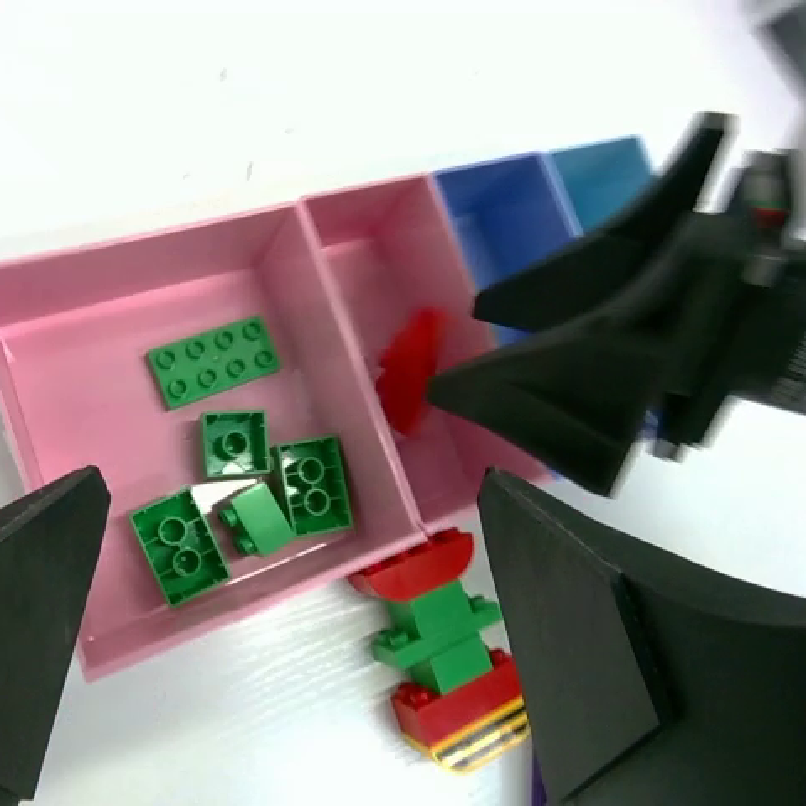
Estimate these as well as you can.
(1) How far is the small green brick @ [185, 558] laterally from where the fingertips are (m)? Leave out the unit. Use signs: + is right.
Solution: -0.056
(2) Tell me the sideways offset of the red lego @ [435, 563] relative to the end effector. (in m) Leave out the unit. Count right as positive.
Solution: 0.066
(3) What's the distance between the gripper's fingertips and the blue bin @ [506, 202] (m)? Leave out the unit.
Solution: 0.301
(4) I need the approach-axis distance from the fingertips to the red lego @ [435, 563]. (in m) Leave out the unit.
Solution: 0.071
(5) Tell me the distance between the camera and the small green brick @ [185, 558]. (in m) Leave out the unit.
Solution: 0.311
